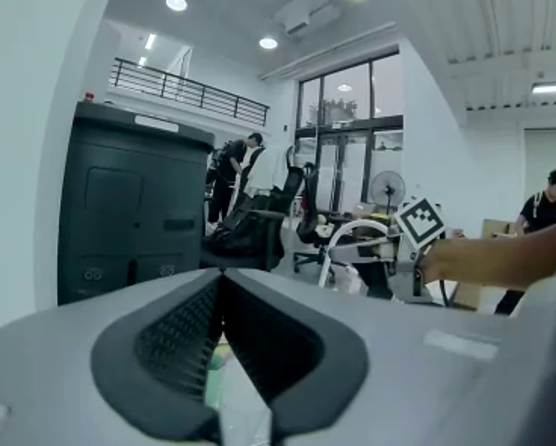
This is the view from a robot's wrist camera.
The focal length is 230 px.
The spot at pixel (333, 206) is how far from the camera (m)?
5.99 m

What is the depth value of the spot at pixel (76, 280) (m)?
0.50 m

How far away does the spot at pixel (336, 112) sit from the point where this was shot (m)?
5.62 m

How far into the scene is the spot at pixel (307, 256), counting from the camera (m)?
2.76 m

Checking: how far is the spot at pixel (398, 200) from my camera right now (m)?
4.54 m

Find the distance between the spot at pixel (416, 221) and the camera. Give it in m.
0.35 m

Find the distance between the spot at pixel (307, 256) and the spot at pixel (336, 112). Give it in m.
4.50 m

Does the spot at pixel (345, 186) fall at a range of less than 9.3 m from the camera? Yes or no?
yes

